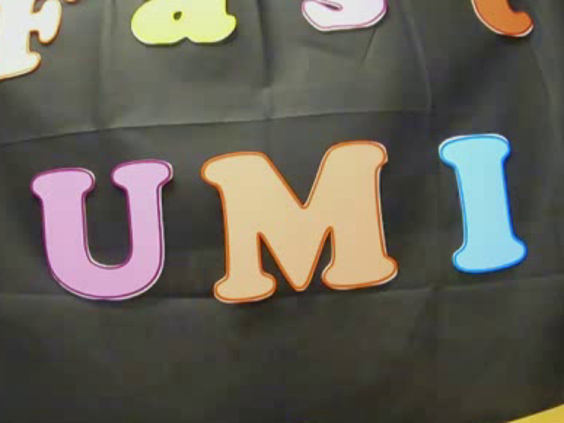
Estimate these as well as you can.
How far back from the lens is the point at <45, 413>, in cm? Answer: 74.1 centimetres
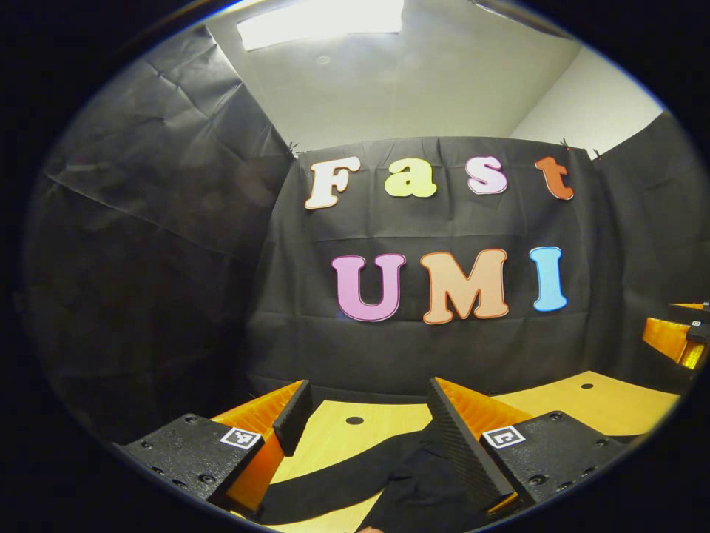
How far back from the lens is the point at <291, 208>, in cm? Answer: 112.6 centimetres
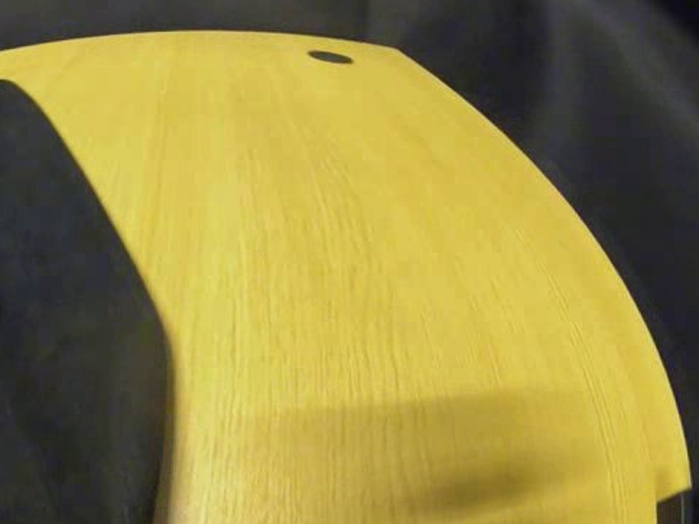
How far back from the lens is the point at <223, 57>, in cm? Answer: 54.5 centimetres
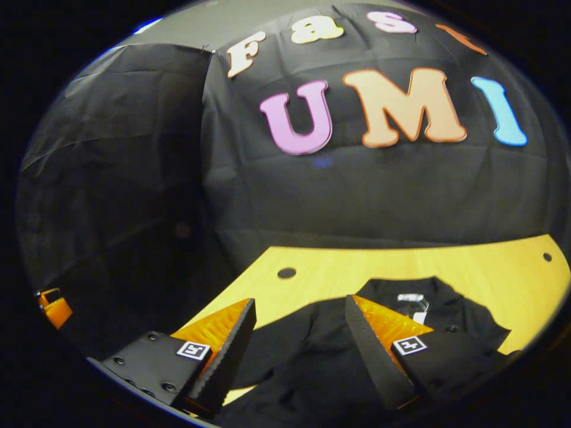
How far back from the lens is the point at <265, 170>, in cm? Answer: 77.9 centimetres
